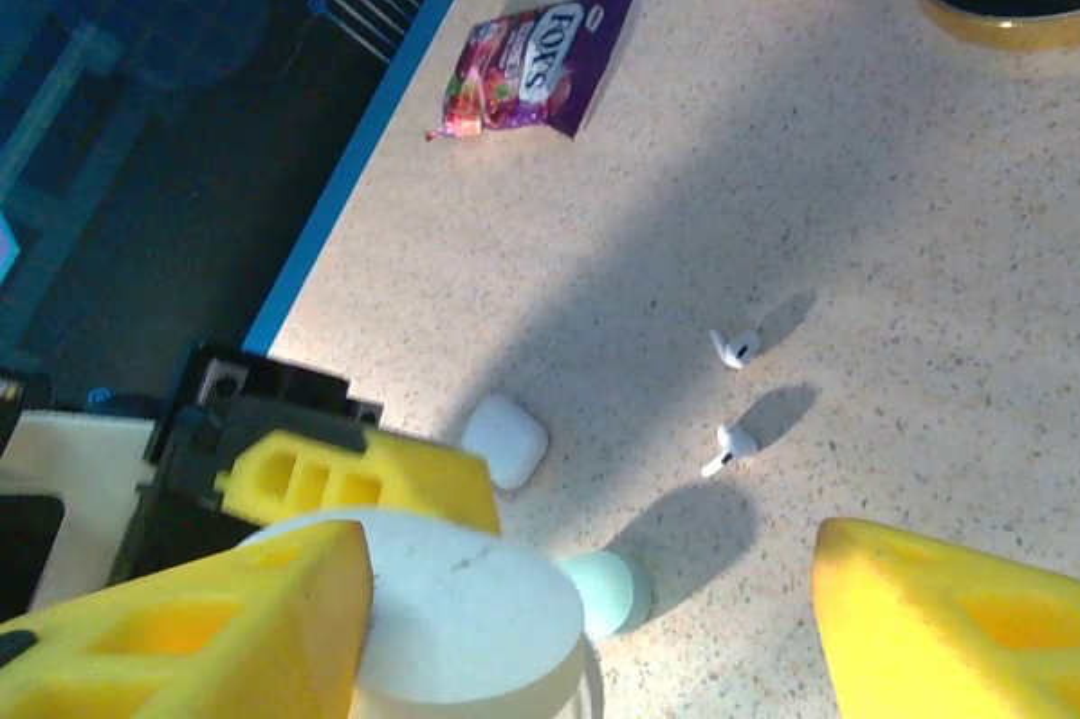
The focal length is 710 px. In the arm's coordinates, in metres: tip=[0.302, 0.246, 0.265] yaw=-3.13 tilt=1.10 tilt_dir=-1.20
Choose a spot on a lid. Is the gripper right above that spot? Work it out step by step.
Lid: pixel (424, 613)
Where the gripper would land: (953, 650)
Error right in the image ~ -0.020 m
Error up in the image ~ -0.007 m (measured in the arm's xy plane; from this camera angle, the point appears above the landing spot)
Image right, in the arm's axes = (cos(yaw), sin(yaw)) = (cos(-3.13), sin(-3.13)) = (-1.000, -0.012)
Image up, in the arm's axes = (-sin(yaw), cos(yaw)) = (0.012, -1.000)
Move = error right * image right + error up * image up = -0.020 * (-1.000, -0.012) + (-0.007) * (0.012, -1.000) = (0.020, 0.007) m
New position = tip + move = (0.302, 0.246) + (0.020, 0.007) = (0.322, 0.253) m
Distance to move = sqrt(0.020**2 + 0.007**2) = 0.021 m
Lined up (within 0.02 m)? 0.021 >= 0.02, so no
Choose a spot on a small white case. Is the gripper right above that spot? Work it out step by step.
Small white case: pixel (503, 444)
Where the gripper would land: (953, 650)
Error right in the image ~ -0.219 m
Error up in the image ~ 0.120 m
Image right, in the arm's axes = (cos(yaw), sin(yaw)) = (cos(-3.13), sin(-3.13)) = (-1.000, -0.012)
Image up, in the arm's axes = (-sin(yaw), cos(yaw)) = (0.012, -1.000)
Move = error right * image right + error up * image up = -0.219 * (-1.000, -0.012) + 0.120 * (0.012, -1.000) = (0.220, -0.117) m
New position = tip + move = (0.302, 0.246) + (0.220, -0.117) = (0.522, 0.129) m
Distance to move = sqrt(0.220**2 + (-0.117)**2) = 0.249 m
Lined up (within 0.02 m)? 0.249 >= 0.02, so no
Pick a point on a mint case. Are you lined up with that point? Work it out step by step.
Mint case: pixel (610, 590)
Where the gripper would land: (953, 650)
Error right in the image ~ -0.141 m
Error up in the image ~ 0.031 m
Image right, in the arm's axes = (cos(yaw), sin(yaw)) = (cos(-3.13), sin(-3.13)) = (-1.000, -0.012)
Image up, in the arm's axes = (-sin(yaw), cos(yaw)) = (0.012, -1.000)
Move = error right * image right + error up * image up = -0.141 * (-1.000, -0.012) + 0.031 * (0.012, -1.000) = (0.141, -0.029) m
New position = tip + move = (0.302, 0.246) + (0.141, -0.029) = (0.443, 0.217) m
Distance to move = sqrt(0.141**2 + (-0.029)**2) = 0.144 m
Lined up (within 0.02 m)? 0.144 >= 0.02, so no
